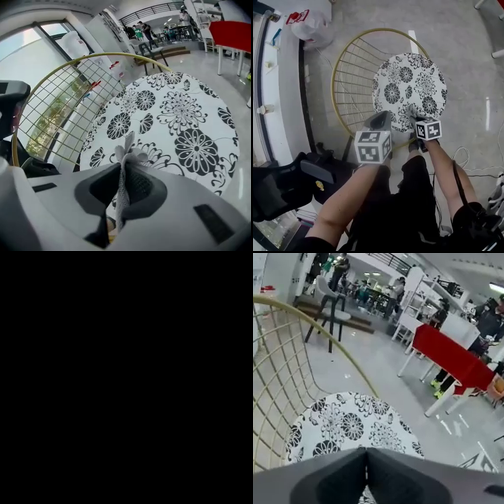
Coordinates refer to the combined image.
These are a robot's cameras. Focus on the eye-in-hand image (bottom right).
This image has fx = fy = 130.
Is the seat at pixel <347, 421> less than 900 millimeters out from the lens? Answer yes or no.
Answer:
Yes
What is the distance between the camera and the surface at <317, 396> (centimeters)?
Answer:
96.2 centimeters
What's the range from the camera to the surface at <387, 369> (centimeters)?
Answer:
190.2 centimeters
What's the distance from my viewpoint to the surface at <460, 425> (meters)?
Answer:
1.638 meters
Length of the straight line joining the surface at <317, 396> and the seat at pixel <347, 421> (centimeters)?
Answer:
69.2 centimeters
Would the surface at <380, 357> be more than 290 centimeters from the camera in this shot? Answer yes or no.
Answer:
No
